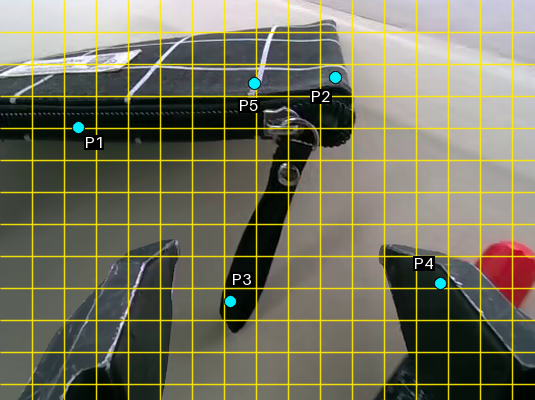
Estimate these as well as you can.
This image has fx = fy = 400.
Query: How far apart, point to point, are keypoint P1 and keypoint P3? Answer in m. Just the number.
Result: 0.077
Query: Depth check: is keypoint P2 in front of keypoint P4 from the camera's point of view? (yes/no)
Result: No.
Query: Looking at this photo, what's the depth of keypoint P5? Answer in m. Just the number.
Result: 0.130
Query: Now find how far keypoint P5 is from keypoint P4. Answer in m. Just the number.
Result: 0.085
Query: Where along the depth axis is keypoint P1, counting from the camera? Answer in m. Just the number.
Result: 0.131
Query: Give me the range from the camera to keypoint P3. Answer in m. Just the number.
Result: 0.129
